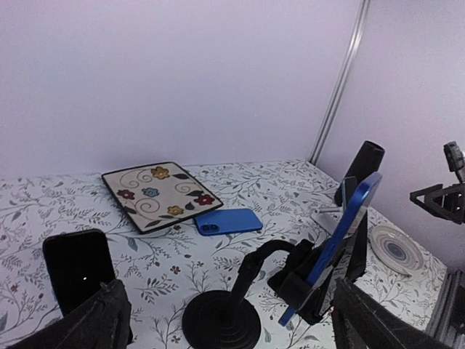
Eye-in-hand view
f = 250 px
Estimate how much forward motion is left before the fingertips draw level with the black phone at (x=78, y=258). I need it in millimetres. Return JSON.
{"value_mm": 87}
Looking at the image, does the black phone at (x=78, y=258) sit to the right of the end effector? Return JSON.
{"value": false}
